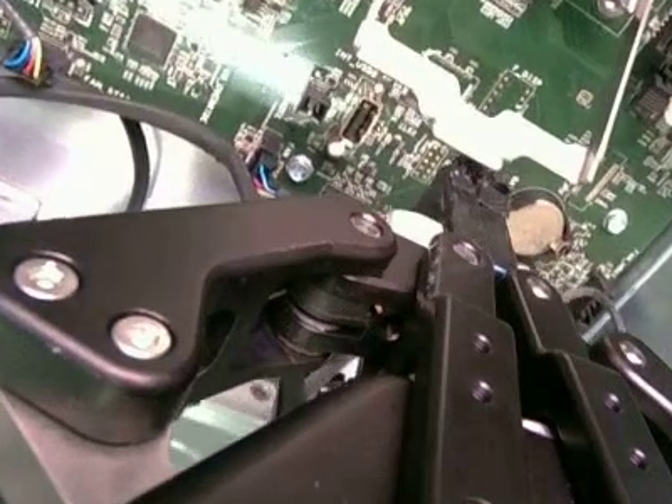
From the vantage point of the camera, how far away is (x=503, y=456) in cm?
7.4

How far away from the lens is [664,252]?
0.669ft

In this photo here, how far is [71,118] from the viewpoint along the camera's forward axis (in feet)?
0.703

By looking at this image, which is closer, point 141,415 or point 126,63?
point 141,415

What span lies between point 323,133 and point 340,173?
0.014 metres

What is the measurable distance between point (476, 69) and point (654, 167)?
64mm

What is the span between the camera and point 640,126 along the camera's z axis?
0.615 feet

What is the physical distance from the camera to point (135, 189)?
21.5cm

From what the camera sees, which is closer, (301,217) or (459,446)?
(459,446)

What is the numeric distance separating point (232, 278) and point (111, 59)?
0.123 meters

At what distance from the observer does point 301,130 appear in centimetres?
19.7

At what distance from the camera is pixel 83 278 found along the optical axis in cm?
7.6

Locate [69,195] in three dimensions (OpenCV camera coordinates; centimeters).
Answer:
(-8.7, -1.9, 23.0)

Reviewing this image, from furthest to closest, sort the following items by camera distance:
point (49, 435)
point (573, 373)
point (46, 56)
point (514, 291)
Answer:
point (46, 56) > point (514, 291) > point (573, 373) > point (49, 435)

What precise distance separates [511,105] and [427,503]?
0.146 m

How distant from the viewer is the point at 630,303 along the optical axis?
0.686ft

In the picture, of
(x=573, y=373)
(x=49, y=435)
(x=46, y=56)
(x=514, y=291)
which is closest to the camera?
(x=49, y=435)

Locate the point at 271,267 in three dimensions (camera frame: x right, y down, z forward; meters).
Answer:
(-0.009, 0.002, 0.096)

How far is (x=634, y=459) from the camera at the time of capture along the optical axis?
8.4cm

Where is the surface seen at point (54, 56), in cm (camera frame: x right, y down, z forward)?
(-7.6, -5.4, 19.0)

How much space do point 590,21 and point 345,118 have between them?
72mm

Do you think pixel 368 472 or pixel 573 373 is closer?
pixel 368 472

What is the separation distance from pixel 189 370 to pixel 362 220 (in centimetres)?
5.1
